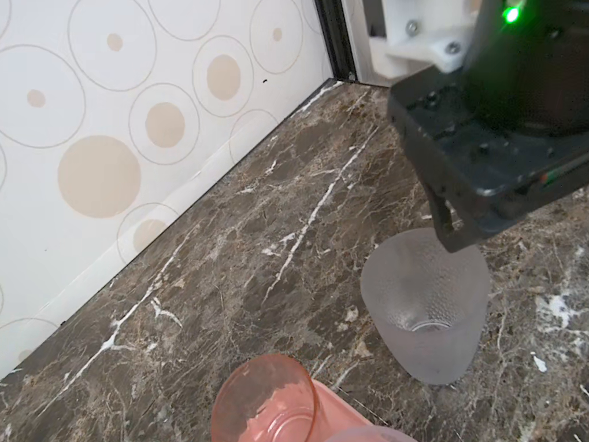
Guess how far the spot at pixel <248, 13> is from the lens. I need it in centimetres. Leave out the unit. 58.9
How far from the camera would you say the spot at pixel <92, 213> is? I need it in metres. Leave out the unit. 0.524
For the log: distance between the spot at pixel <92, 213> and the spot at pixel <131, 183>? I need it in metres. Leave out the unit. 0.065
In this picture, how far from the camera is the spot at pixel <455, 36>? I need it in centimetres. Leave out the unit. 17.5
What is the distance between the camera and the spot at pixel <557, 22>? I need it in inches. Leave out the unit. 4.7
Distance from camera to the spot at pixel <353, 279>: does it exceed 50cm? Nope.
